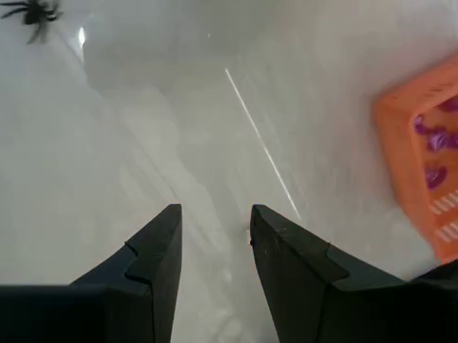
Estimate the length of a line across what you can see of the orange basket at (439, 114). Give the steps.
True span ~ 15.5 cm
Edge pixels: (438, 67), (438, 257)
Span in the image = 257 - 67 = 190 px
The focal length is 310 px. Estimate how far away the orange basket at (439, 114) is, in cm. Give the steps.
Distance from the camera = focal length * true span / span in the image = 310 * 15.5 / 190 = 25.3 cm
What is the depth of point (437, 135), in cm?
26.2
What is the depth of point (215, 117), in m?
0.234
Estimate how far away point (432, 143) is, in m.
0.265
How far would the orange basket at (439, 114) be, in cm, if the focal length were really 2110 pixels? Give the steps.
Distance from the camera = focal length * true span / span in the image = 2110 * 15.5 / 190 = 172.1 cm
